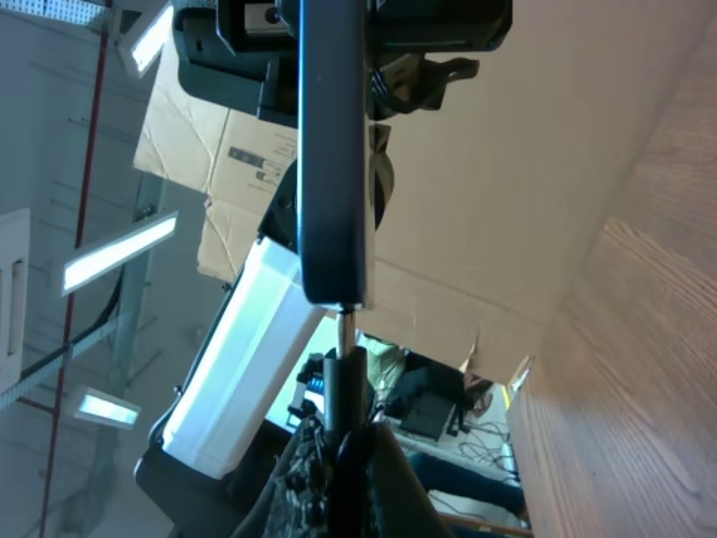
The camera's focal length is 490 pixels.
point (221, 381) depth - 0.310 meters
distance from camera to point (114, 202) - 3.680 meters
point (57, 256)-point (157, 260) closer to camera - Point (57, 256)
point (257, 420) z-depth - 0.320 meters
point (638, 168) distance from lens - 0.775 meters
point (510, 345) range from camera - 0.888 meters
